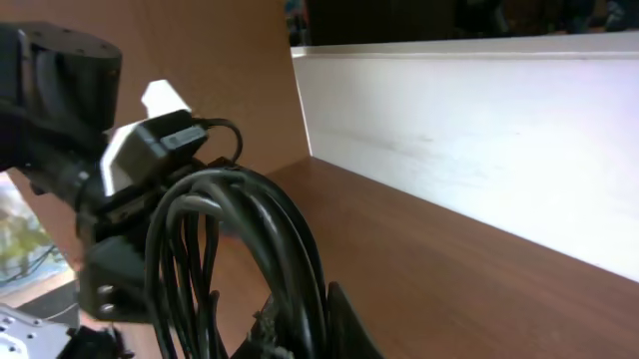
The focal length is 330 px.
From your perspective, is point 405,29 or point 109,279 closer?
point 109,279

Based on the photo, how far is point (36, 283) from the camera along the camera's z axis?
2070mm

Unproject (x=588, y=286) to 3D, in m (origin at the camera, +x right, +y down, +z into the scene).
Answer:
(0.470, 0.186, 0.555)

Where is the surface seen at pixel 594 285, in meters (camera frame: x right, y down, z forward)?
(0.481, 0.185, 0.555)

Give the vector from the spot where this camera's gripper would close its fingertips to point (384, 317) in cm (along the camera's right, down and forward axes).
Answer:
(11.9, 20.7, 46.8)

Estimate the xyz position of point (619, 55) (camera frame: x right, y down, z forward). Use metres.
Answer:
(0.436, -0.178, 0.463)

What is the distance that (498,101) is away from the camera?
0.619m

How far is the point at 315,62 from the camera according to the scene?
3.336 feet

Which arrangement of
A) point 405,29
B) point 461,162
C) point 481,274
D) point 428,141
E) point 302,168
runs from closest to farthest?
1. point 481,274
2. point 461,162
3. point 428,141
4. point 405,29
5. point 302,168

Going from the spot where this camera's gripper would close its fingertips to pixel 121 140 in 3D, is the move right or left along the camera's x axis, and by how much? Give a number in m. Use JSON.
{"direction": "left", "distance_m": 0.119}

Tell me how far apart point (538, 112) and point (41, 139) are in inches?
27.22

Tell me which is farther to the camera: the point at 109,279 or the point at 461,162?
the point at 461,162

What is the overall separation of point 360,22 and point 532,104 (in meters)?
0.541

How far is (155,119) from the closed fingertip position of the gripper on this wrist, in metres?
0.155

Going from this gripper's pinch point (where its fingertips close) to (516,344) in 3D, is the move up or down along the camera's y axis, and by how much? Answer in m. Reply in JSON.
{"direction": "down", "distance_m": 0.216}

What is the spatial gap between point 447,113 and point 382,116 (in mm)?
194

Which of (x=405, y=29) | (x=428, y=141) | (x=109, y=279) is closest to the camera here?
(x=109, y=279)

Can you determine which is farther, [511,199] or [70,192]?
[511,199]

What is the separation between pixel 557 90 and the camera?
21.15 inches

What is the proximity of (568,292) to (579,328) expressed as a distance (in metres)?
0.072

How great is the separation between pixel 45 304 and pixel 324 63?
215.9 cm

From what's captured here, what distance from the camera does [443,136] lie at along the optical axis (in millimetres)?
747

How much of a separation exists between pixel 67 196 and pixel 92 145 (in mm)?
42

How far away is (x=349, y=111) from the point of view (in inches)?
38.32

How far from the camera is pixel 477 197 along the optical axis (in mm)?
737

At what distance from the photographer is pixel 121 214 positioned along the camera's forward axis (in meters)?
0.214

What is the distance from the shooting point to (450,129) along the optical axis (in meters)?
0.726
